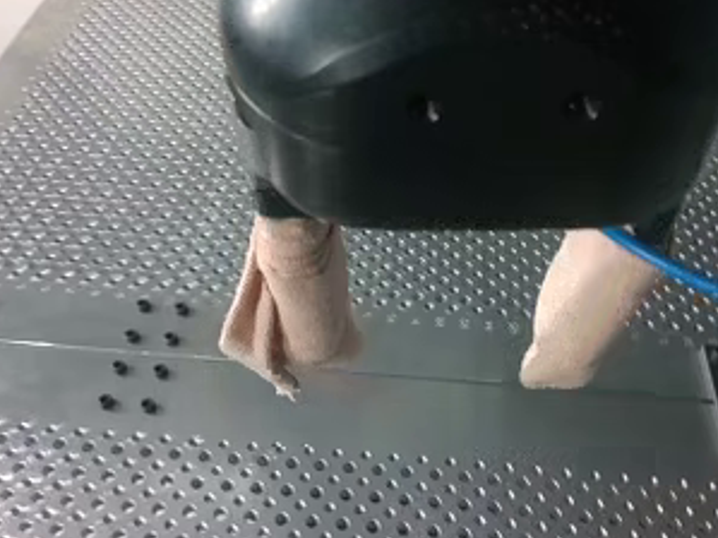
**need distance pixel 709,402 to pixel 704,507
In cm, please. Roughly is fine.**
9 centimetres

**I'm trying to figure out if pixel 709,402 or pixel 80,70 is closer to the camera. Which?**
Pixel 709,402

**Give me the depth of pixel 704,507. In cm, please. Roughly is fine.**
47 centimetres

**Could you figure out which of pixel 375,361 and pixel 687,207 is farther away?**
Pixel 687,207

